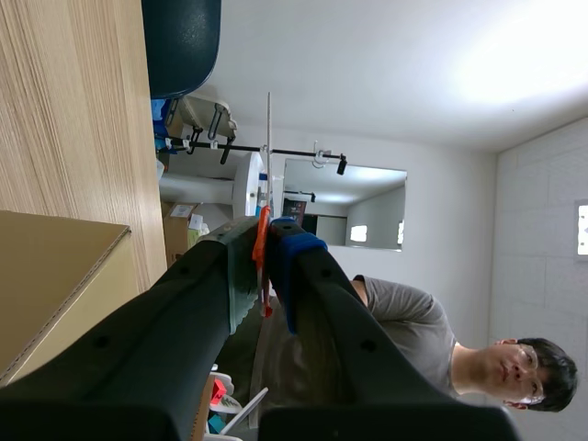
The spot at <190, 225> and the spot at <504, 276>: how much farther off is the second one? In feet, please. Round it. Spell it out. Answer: one foot
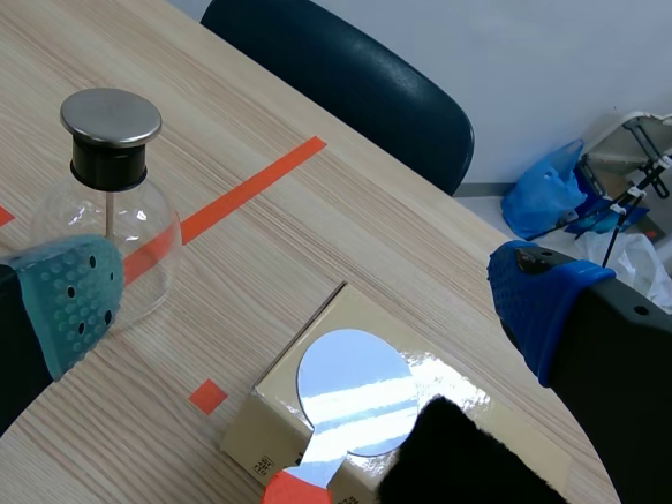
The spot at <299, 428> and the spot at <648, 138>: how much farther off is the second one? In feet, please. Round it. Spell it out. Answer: five feet
